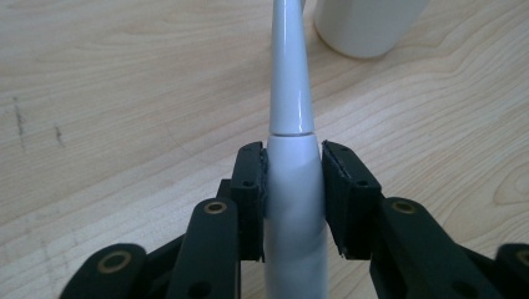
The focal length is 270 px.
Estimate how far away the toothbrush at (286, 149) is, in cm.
9.7
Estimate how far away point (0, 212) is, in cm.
15.7
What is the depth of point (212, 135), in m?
0.182
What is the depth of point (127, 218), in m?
0.160
